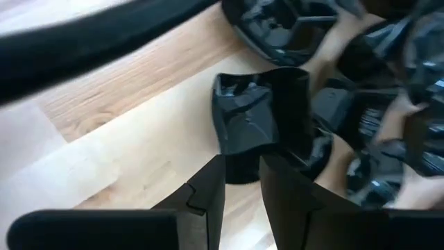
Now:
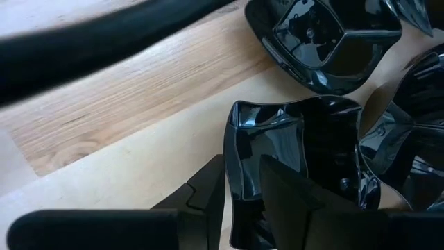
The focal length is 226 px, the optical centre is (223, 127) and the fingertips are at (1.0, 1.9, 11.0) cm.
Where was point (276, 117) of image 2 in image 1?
[249, 88]
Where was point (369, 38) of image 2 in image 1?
[315, 22]
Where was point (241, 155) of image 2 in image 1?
[225, 121]
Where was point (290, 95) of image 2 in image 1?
[259, 68]
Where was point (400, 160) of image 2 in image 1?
[349, 118]
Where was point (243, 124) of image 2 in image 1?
[224, 95]
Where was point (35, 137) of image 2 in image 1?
[63, 111]
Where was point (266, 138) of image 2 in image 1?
[242, 103]
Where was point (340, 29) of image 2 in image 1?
[294, 16]
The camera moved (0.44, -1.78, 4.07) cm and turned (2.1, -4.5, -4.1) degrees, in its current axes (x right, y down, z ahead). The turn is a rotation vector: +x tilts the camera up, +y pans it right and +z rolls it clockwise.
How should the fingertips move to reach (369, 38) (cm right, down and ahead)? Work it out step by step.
In image 1: (315, 22)
Lens distortion: small
Without the rotation = (315, 22) rotated by (-2.1, 4.5, 4.1) degrees = (342, 36)
Parallax in x = 342 - 369 = -27 px
Pixels from centre = 342 - 223 = 119 px
Depth = (focal length * move right - pixels from centre * move ahead) / parallax = (226 * 0.44 - 119 * 4.07) / (-27) = (99.44 - 484.33) / (-27) = -384.89 / (-27) = 14.3 cm
Right of the camera ≈ 9.4 cm
Down from the camera ≈ -5.7 cm
From the fingertips = (right, down, depth) - fingertips = (9.4, -5.7, 14.3) - (1.0, 1.9, 11.0) = (8.4, -7.6, 3.3) cm
Is that point where the fingertips would close? no
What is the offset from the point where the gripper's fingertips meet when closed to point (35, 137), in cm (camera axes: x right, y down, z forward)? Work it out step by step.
In image 1: (63, 111)
Lens distortion: small
Without the rotation = (63, 111) rotated by (-2.1, 4.5, 4.1) degrees = (90, 110)
Parallax in x = 90 - 35 = 55 px
Pixels from centre = 90 - 223 = -133 px
Depth = (focal length * move right - pixels from centre * move ahead) / parallax = (226 * 0.44 - (-133) * 4.07) / 55 = (99.44 - (-541.31)) / 55 = 640.75 / 55 = 11.7 cm
Right of the camera ≈ -9.9 cm
Down from the camera ≈ 0.5 cm
From the fingertips = (right, down, depth) - fingertips = (-9.9, 0.5, 11.7) - (1.0, 1.9, 11.0) = (-10.9, -1.4, 0.7) cm
Is that point where the fingertips would close? no
